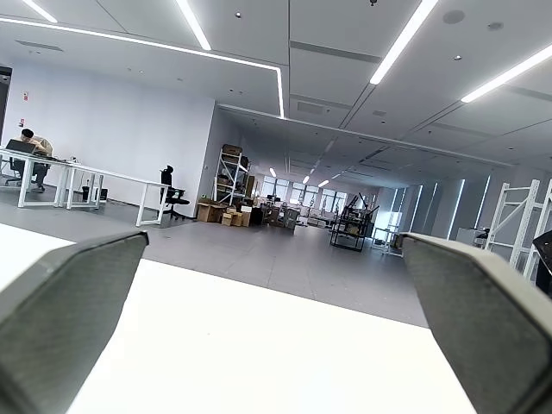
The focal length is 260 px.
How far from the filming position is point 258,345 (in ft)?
0.918

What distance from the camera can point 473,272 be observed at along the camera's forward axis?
0.197 ft

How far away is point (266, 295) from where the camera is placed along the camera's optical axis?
1.390ft

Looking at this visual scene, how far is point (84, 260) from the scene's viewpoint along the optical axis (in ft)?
0.207

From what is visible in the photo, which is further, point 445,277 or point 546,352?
point 445,277

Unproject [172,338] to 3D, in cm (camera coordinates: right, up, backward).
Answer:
(-10.1, -11.5, -25.8)

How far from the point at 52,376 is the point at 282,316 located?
0.327m

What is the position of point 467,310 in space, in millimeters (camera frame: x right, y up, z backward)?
(46, -21, -63)

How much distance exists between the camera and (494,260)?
0.196 ft

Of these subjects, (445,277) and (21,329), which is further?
(445,277)

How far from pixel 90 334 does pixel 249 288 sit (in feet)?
1.247

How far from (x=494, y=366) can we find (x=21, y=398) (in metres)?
0.095

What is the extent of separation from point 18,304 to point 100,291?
25 mm

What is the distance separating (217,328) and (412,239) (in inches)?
10.27

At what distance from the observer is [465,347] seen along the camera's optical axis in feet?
0.211

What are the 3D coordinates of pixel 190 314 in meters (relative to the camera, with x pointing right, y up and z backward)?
(-0.101, -0.110, -0.312)

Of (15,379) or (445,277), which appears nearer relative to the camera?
(15,379)

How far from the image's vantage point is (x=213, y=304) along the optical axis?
1.152 feet

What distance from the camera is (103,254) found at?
0.235 ft

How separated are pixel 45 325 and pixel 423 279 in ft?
0.321

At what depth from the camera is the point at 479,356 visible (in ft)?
0.197
